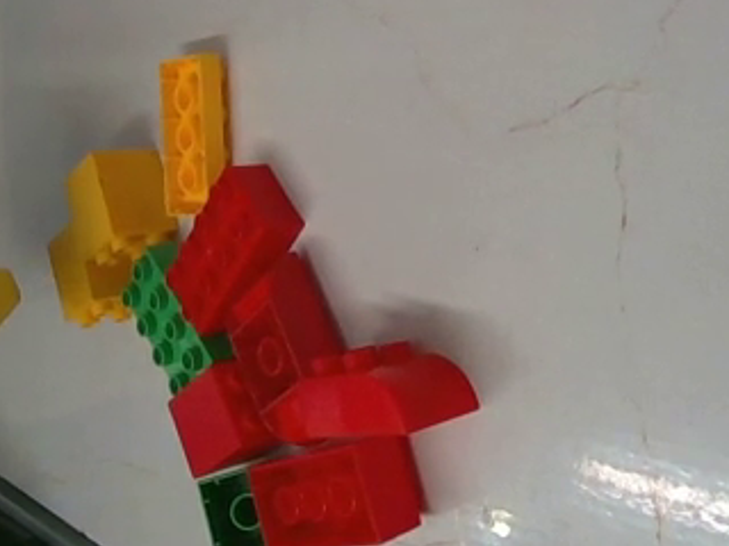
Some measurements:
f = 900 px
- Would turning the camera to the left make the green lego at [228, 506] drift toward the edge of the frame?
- No
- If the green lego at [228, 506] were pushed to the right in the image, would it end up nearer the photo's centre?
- Yes
